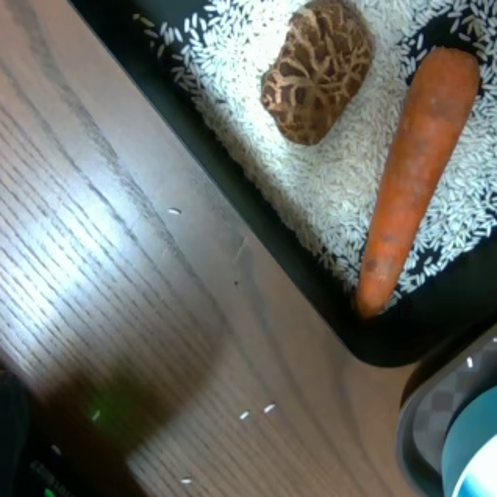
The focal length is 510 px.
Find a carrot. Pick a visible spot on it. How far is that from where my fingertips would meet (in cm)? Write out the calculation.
Where the fingertips would meet: at (261, 396), depth ~ 9.5 cm
Carrot: at (444, 83), depth ~ 21.5 cm
Ahead = object depth - fingertip depth = 21.5 - 9.5 = 12.0 cm
Right of the fingertips ~ 7.7 cm
Down from the fingertips ~ -9.0 cm
Total distance = sqrt(ahead**2 + right**2 + down**2) = sqrt(12.0**2 + 7.7**2 + (-9.0)**2) = 16.9 cm
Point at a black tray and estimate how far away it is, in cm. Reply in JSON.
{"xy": [466, 299], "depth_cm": 24.9}
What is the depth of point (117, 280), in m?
0.265
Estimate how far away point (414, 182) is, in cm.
22.9
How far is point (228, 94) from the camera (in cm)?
24.2
